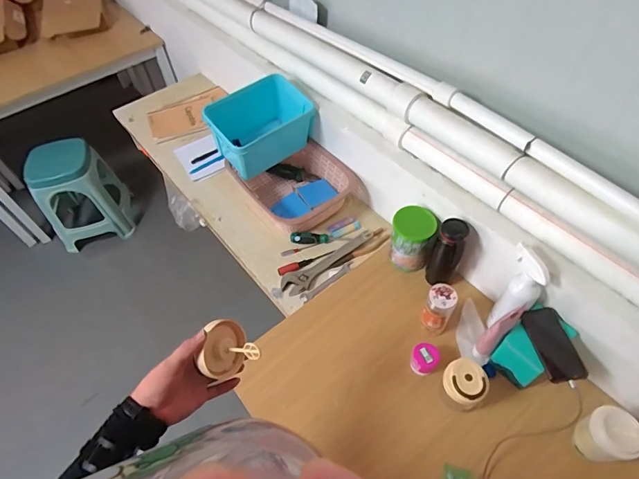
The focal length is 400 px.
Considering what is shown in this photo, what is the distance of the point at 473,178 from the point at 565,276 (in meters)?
0.27

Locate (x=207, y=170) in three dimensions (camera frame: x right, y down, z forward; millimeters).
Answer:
(-375, -231, 1343)

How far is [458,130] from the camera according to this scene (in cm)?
85.5

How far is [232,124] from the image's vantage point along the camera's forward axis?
121.7 centimetres

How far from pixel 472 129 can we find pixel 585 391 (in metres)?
0.58

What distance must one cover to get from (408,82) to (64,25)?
5.757 ft

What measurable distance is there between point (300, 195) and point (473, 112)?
0.57 meters

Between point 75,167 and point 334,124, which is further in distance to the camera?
point 75,167

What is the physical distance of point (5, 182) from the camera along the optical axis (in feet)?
7.03

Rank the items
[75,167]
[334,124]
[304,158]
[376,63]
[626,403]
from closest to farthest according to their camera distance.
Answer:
[626,403] → [376,63] → [334,124] → [304,158] → [75,167]

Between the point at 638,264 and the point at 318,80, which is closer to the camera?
the point at 638,264

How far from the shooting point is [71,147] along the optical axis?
1830 millimetres

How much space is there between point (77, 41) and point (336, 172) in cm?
149.1

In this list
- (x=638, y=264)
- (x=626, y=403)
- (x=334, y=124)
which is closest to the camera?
(x=638, y=264)

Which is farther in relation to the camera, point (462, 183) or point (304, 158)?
point (304, 158)

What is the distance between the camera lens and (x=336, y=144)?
3.803 ft

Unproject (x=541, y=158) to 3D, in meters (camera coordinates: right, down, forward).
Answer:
(0.416, -0.151, 0.752)

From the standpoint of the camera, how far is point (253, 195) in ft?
3.94

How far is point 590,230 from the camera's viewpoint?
0.70m

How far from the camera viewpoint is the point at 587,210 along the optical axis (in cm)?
69.8

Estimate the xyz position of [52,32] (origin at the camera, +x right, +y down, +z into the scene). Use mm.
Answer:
(-1244, -963, 1869)

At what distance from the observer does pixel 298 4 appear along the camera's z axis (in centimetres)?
119.4

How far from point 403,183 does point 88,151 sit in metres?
1.57
